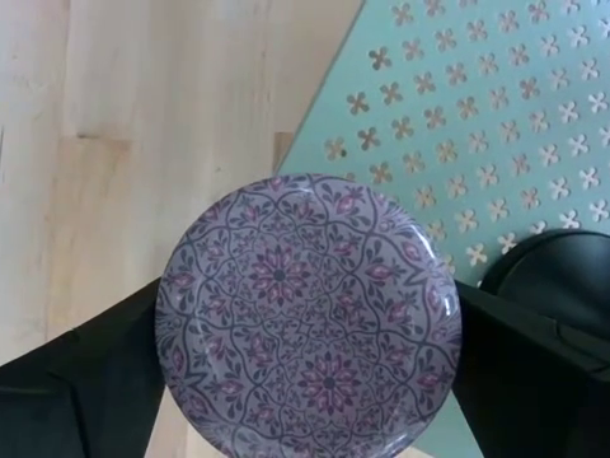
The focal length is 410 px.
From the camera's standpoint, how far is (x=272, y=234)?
84mm

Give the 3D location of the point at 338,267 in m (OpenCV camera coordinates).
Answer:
(0.007, 0.008, 0.084)

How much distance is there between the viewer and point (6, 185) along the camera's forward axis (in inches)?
9.27

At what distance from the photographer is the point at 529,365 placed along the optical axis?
7.4 cm

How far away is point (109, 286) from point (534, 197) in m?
0.225

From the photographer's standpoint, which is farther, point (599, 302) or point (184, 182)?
point (184, 182)

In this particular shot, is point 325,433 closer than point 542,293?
Yes

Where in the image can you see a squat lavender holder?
(308, 312)

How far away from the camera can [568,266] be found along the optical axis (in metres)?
0.131

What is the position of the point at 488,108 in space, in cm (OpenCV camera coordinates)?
(5.8, -3.8, 13.7)

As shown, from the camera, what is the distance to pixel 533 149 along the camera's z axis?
139 mm

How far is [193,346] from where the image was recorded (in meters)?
0.083

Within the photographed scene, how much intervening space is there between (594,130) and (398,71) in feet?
0.225

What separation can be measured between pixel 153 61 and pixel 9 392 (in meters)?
0.249

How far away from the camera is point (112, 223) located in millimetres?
246

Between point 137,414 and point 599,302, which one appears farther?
point 599,302

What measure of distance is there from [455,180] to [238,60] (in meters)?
0.178

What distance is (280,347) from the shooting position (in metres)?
0.084
